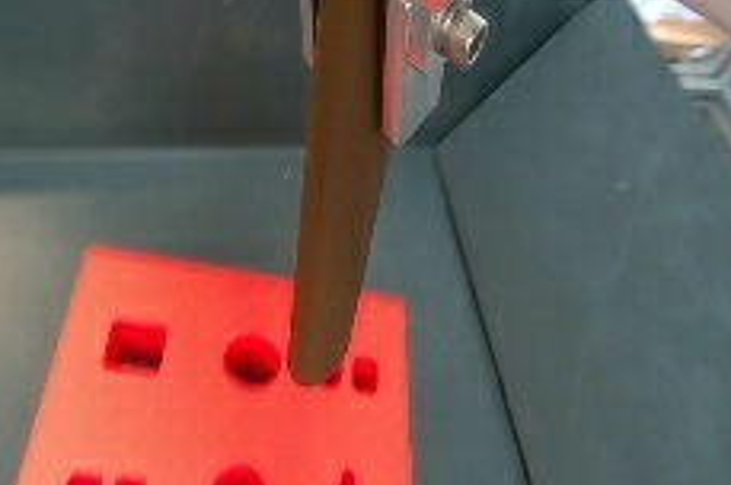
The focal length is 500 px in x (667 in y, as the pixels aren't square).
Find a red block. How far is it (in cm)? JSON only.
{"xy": [173, 445], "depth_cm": 29.6}
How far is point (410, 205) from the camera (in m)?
0.486
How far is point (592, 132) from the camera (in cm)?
42.5
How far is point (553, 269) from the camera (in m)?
0.413
